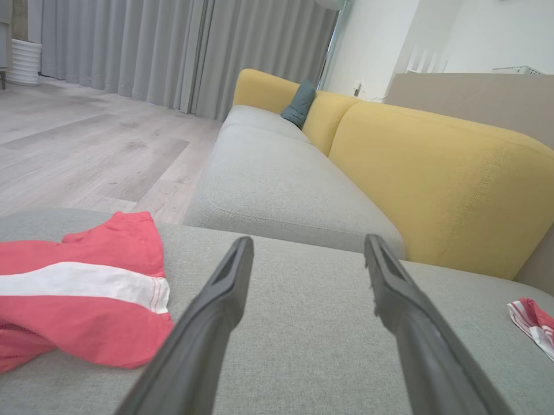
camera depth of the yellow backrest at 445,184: 69cm
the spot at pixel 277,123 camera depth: 203cm
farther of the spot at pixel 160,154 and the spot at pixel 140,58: the spot at pixel 140,58
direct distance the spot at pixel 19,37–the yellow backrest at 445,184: 360cm
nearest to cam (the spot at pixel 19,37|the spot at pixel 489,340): the spot at pixel 489,340
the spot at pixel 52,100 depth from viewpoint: 242cm
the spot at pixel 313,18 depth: 331cm
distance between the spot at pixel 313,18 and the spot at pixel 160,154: 261cm
